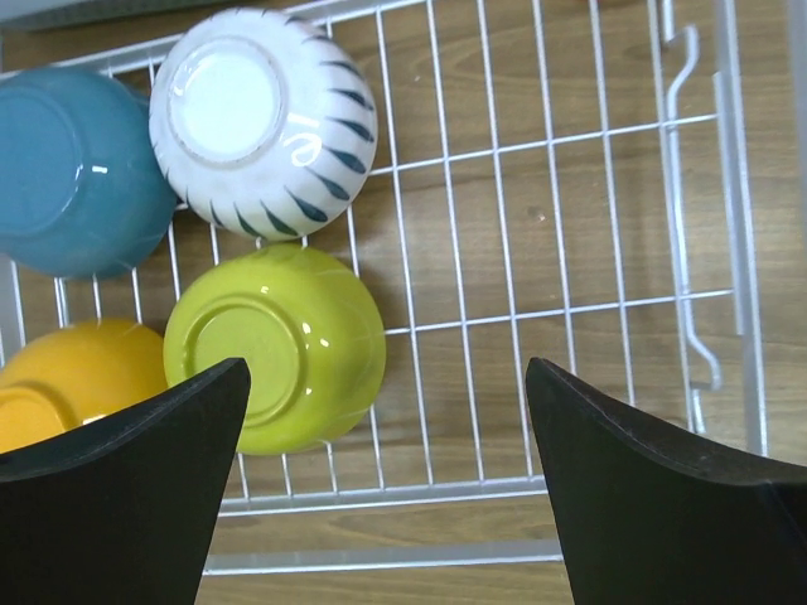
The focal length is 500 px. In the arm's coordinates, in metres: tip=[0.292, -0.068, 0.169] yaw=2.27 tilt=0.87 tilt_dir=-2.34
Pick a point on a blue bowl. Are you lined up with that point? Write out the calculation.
Blue bowl: at (88, 202)
Where the gripper would land, going straight down: (428, 336)
Gap right in the image ≈ -0.159 m
Gap up in the image ≈ 0.071 m
Image right, in the arm's axes = (cos(yaw), sin(yaw)) = (cos(2.27), sin(2.27)) = (-0.644, 0.765)
Image up, in the arm's axes = (-sin(yaw), cos(yaw)) = (-0.765, -0.644)
Move = gap right × image right + gap up × image up = -0.159 × (-0.644, 0.765) + 0.071 × (-0.765, -0.644) = (0.048, -0.167) m
Target = tip + move = (0.292, -0.068) + (0.048, -0.167) = (0.340, -0.235) m
Distance to move = √(0.048² + (-0.167)²) = 0.174 m
Lined up (within 0.02 m)? 0.174 ≥ 0.02, so no
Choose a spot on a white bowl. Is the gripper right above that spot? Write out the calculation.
White bowl: at (265, 122)
Where the gripper would land, going straight down: (428, 336)
Gap right in the image ≈ -0.061 m
Gap up in the image ≈ 0.097 m
Image right, in the arm's axes = (cos(yaw), sin(yaw)) = (cos(2.27), sin(2.27)) = (-0.644, 0.765)
Image up, in the arm's axes = (-sin(yaw), cos(yaw)) = (-0.765, -0.644)
Move = gap right × image right + gap up × image up = -0.061 × (-0.644, 0.765) + 0.097 × (-0.765, -0.644) = (-0.035, -0.109) m
Target = tip + move = (0.292, -0.068) + (-0.035, -0.109) = (0.257, -0.177) m
Distance to move = √((-0.035)² + (-0.109)²) = 0.114 m
Lined up (within 0.02 m)? 0.114 ≥ 0.02, so no
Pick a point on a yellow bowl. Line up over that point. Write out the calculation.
Yellow bowl: at (284, 308)
Where the gripper would land, going straight down: (428, 336)
Gap right in the image ≈ -0.056 m
Gap up in the image ≈ 0.019 m
Image right, in the arm's axes = (cos(yaw), sin(yaw)) = (cos(2.27), sin(2.27)) = (-0.644, 0.765)
Image up, in the arm's axes = (-sin(yaw), cos(yaw)) = (-0.765, -0.644)
Move = gap right × image right + gap up × image up = -0.056 × (-0.644, 0.765) + 0.019 × (-0.765, -0.644) = (0.022, -0.055) m
Target = tip + move = (0.292, -0.068) + (0.022, -0.055) = (0.314, -0.123) m
Distance to move = √(0.022² + (-0.055)²) = 0.059 m
Lined up already (within 0.02 m)? 0.059 ≥ 0.02, so no
